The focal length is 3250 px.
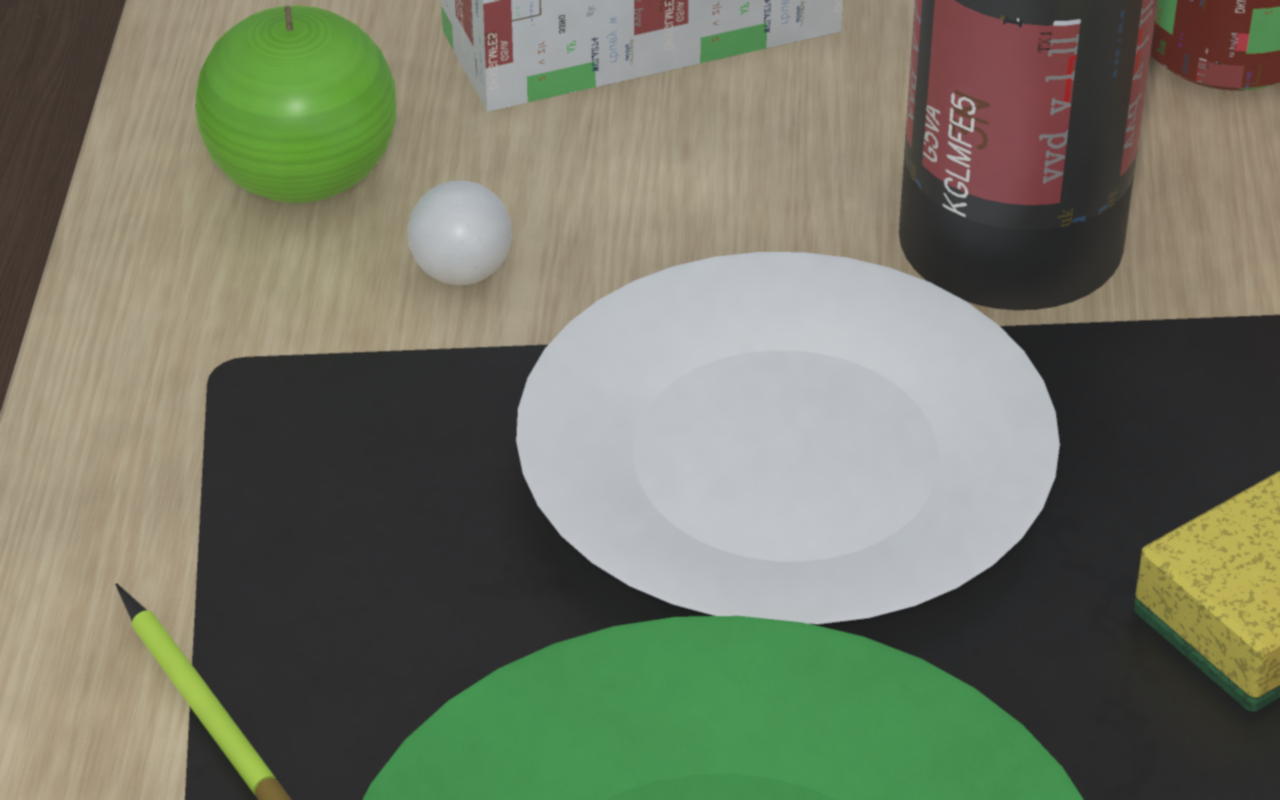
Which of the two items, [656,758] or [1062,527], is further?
[1062,527]

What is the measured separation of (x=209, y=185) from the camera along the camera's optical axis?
129.5 cm

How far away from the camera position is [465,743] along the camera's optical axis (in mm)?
1052

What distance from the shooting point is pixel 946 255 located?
1235mm

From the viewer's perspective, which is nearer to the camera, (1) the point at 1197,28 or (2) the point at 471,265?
(2) the point at 471,265

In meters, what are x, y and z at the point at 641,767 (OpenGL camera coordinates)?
(0.000, -0.120, -1.062)

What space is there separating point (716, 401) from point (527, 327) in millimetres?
85

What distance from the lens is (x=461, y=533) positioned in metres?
1.149

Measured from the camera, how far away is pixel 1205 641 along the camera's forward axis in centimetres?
109.1

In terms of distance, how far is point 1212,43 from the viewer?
4.331ft

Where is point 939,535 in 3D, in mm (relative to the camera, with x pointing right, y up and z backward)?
(104, -47, -1134)

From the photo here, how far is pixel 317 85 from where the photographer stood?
1238 mm

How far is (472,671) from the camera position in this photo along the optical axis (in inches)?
43.35

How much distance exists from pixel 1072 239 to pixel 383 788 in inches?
14.11

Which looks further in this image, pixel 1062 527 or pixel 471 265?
pixel 471 265

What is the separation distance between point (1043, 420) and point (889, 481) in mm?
60

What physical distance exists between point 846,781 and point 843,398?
18.6cm

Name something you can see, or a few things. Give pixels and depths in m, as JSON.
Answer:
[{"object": "plate", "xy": [787, 437], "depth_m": 1.180}]
